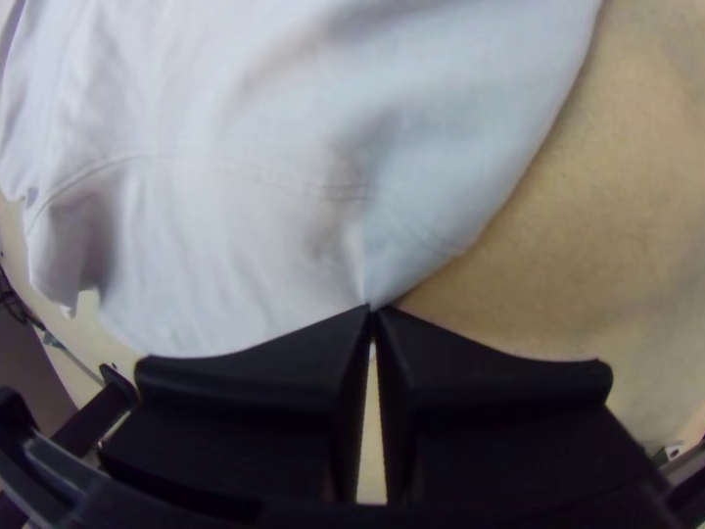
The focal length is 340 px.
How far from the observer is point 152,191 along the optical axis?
12.8 cm

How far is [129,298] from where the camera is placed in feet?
0.535

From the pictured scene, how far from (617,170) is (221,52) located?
0.441 ft

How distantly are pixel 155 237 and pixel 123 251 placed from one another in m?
0.032

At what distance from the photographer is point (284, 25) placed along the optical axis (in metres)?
0.081

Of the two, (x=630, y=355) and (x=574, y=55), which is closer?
(x=574, y=55)

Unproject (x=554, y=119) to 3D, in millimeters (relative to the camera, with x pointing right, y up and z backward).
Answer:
(57, 40, -76)

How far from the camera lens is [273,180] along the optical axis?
0.108 metres

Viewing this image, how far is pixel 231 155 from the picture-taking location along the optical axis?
108 millimetres

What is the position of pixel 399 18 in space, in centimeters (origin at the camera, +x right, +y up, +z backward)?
(1.2, 6.8, -7.5)

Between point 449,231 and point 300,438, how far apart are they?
7.5cm

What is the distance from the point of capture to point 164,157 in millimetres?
118

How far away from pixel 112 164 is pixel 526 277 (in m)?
0.183

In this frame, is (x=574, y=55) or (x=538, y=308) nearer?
(x=574, y=55)

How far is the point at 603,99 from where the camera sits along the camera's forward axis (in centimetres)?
6.9

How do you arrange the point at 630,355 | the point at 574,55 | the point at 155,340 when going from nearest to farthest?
the point at 574,55 < the point at 630,355 < the point at 155,340

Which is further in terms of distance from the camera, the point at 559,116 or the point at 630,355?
the point at 630,355

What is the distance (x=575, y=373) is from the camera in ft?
0.126

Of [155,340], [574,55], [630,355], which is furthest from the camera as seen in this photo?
[155,340]

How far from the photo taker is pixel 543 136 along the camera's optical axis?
0.078m

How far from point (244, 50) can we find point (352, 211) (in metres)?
0.065

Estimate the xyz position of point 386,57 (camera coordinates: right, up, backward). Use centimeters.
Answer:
(0.9, 5.8, -8.2)

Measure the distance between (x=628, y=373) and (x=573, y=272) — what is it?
64 mm
